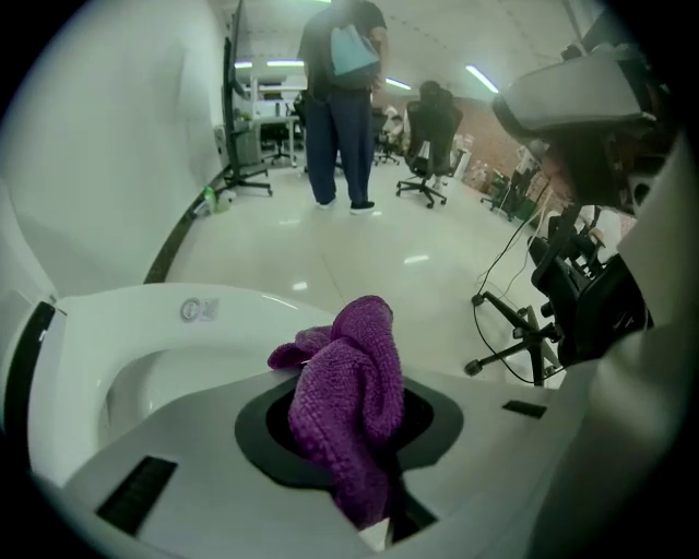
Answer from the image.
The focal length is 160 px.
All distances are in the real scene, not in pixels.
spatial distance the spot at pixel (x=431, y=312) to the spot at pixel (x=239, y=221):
1.4m
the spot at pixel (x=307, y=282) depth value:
0.7m
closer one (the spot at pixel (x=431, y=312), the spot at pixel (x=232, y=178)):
The spot at pixel (x=431, y=312)
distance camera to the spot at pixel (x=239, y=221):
1.0m
